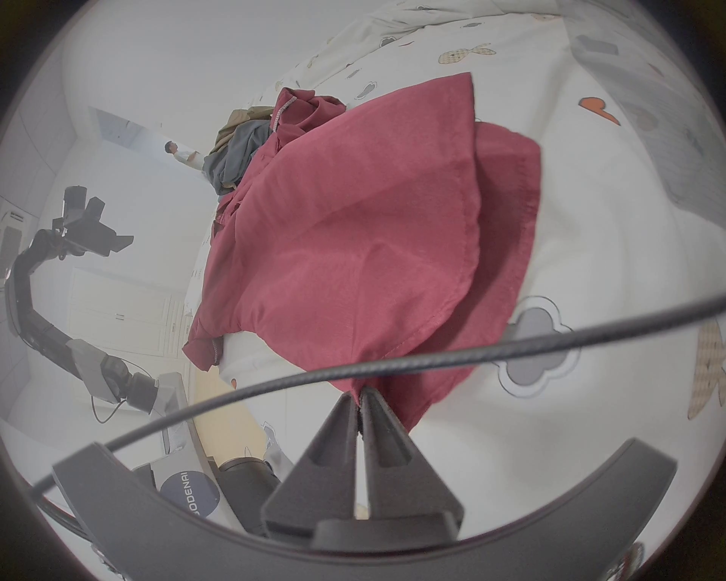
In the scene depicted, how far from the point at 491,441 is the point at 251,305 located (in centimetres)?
27.4

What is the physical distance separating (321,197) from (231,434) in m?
1.67

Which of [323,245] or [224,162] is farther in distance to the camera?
[224,162]

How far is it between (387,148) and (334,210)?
0.06 m

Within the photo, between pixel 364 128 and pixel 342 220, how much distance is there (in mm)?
63

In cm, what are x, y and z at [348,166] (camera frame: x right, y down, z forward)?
(-0.8, -6.9, 9.6)

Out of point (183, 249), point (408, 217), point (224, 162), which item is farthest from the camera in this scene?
point (183, 249)

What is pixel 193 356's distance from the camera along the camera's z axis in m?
0.29

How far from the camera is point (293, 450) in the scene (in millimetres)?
157

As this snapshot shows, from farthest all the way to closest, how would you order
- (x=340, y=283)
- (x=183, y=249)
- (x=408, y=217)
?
(x=183, y=249), (x=340, y=283), (x=408, y=217)

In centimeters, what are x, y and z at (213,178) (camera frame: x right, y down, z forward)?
(-53.3, -40.2, 53.2)

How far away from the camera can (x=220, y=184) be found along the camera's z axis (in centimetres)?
54.1

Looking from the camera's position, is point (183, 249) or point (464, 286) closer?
point (464, 286)

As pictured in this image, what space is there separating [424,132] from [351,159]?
40 mm

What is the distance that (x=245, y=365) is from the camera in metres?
0.24

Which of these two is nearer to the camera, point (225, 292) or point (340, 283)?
point (340, 283)

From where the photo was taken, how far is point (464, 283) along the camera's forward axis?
0.296ft

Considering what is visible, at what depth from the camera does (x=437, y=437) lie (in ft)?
0.30

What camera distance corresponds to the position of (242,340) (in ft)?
0.85

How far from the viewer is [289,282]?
7.63 inches

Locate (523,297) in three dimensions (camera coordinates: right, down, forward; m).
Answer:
(0.080, 0.003, 0.082)

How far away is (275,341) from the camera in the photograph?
0.589 ft

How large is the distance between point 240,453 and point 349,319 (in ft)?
5.02
